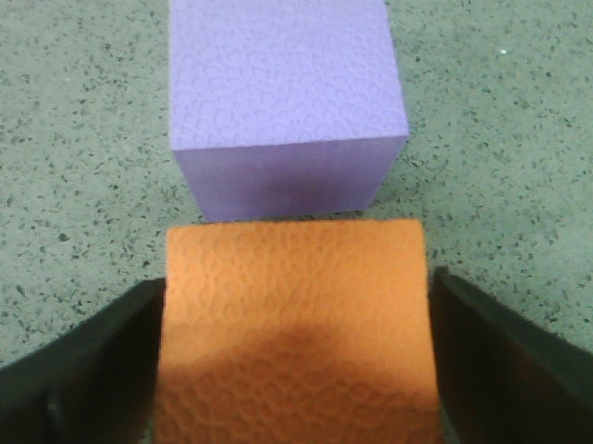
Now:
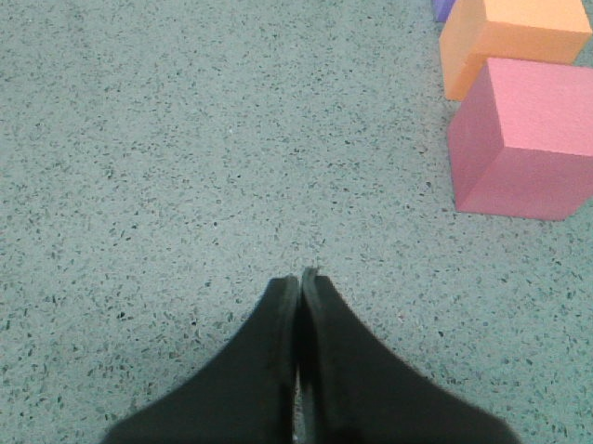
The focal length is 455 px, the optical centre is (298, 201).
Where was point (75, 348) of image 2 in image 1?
out of view
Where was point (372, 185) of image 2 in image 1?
out of view
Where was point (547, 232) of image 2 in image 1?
out of view
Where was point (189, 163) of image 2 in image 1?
out of view
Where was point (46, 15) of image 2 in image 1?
out of view
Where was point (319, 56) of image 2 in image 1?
out of view
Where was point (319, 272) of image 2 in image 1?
out of view
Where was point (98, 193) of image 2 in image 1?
out of view
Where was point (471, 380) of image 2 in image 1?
out of view
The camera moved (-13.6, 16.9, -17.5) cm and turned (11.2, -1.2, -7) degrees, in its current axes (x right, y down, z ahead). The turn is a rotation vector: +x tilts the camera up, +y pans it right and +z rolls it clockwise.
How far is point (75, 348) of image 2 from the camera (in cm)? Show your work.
Match in image 1: out of view, so can't triangulate
Depth ≈ 20.2 cm
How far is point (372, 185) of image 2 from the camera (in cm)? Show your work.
Match in image 1: out of view, so can't triangulate
Depth ≈ 25.8 cm
